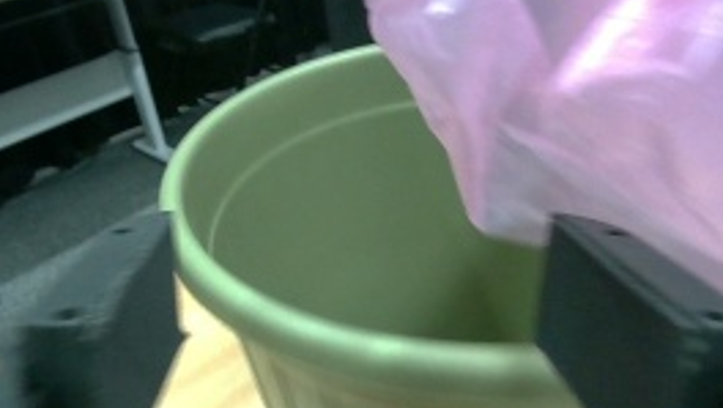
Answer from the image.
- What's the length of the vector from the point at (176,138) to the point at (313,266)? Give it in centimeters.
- 200.0cm.
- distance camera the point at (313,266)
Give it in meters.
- 0.305m.
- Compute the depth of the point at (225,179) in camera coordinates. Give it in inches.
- 9.7in.
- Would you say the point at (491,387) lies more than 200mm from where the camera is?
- Nope.
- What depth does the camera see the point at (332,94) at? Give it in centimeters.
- 29.6cm.
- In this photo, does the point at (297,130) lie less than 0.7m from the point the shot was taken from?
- Yep.
